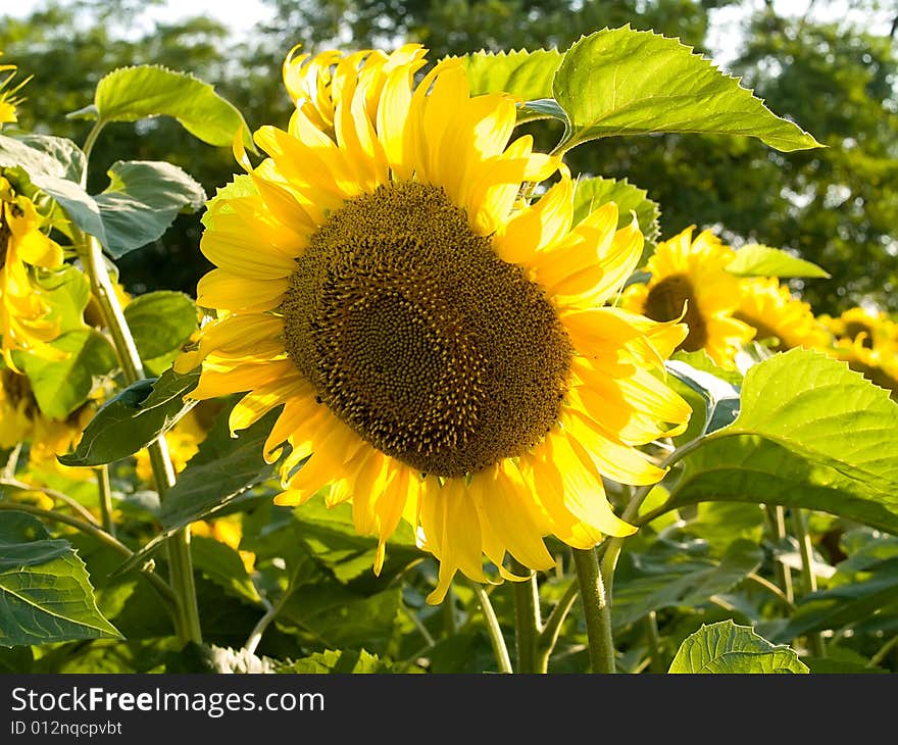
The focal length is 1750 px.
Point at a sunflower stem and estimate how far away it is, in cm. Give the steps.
Location: (159, 445)
Opposite edges: (94, 127), (200, 641)
Size in the image = √((200 - 94)² + (641 - 127)²) = 525 px
Actual size ≈ 31.1 cm
Depth = focal length · actual size / size in the image = 1750 · 31.1 / 525 = 103.7 cm
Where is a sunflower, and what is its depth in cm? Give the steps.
Location: (429, 318)
Opposite edges: (286, 65), (584, 547)
Size in the image = √((584 - 286)² + (547 - 65)²) = 567 px
Actual size ≈ 26.5 cm
Depth = focal length · actual size / size in the image = 1750 · 26.5 / 567 = 81.8 cm
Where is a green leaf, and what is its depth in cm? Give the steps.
Location: (659, 93)
Opposite edges: (559, 70), (818, 144)
Size in the image = √((818 - 559)² + (144 - 70)²) = 269 px
Actual size ≈ 12.7 cm
Depth = focal length · actual size / size in the image = 1750 · 12.7 / 269 = 82.6 cm
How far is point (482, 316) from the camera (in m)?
0.791
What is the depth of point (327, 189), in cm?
82.0
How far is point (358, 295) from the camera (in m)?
0.821
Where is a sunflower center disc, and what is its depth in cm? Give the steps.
Location: (426, 333)
Opposite edges: (321, 227), (532, 445)
Size in the image = √((532 - 321)² + (445 - 227)²) = 303 px
Actual size ≈ 14.1 cm
Depth = focal length · actual size / size in the image = 1750 · 14.1 / 303 = 81.4 cm
